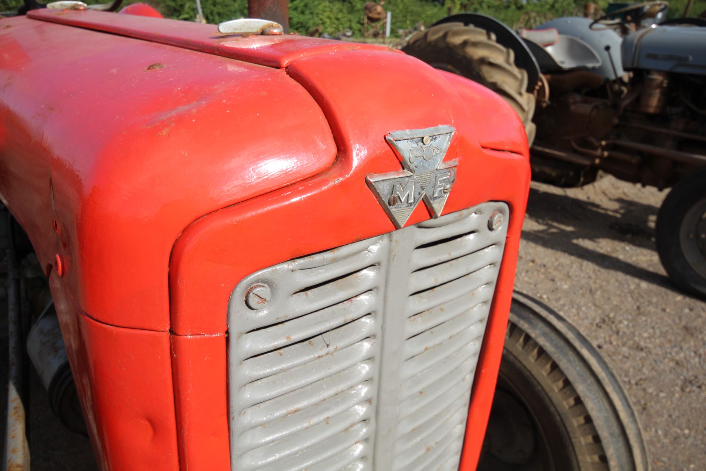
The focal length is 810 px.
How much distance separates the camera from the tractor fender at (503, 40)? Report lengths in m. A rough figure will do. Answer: Roughly 5.0 meters
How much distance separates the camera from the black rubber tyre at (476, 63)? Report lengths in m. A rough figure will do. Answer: Roughly 4.6 meters
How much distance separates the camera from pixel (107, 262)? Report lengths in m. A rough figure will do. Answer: Roughly 1.8 meters
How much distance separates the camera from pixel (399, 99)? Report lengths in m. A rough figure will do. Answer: Roughly 2.0 meters
